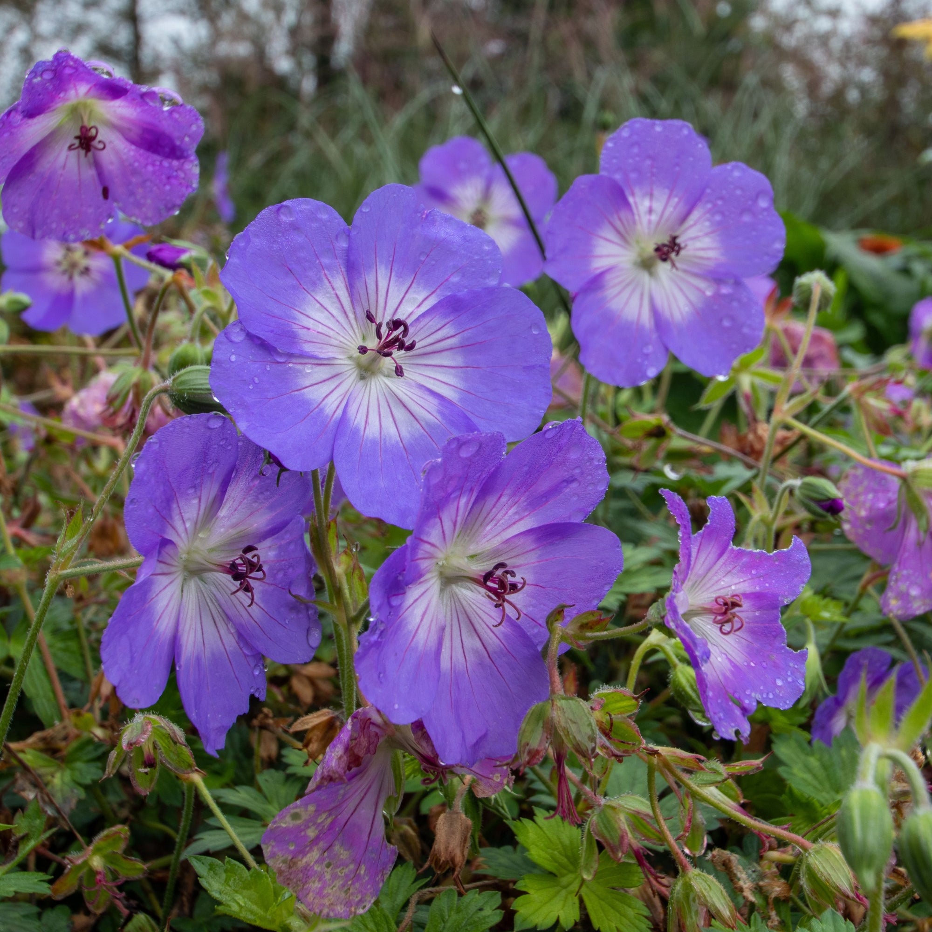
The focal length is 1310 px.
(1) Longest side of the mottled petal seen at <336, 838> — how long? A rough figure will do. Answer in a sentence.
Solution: I'd guess 3 centimetres.
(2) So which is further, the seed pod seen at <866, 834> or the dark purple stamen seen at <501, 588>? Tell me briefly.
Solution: The dark purple stamen, by depth.
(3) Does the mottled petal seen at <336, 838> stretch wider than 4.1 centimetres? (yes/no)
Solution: no
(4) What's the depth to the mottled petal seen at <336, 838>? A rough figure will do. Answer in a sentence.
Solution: It's roughly 18 centimetres from the lens.
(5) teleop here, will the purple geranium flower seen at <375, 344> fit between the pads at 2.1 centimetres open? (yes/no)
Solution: no
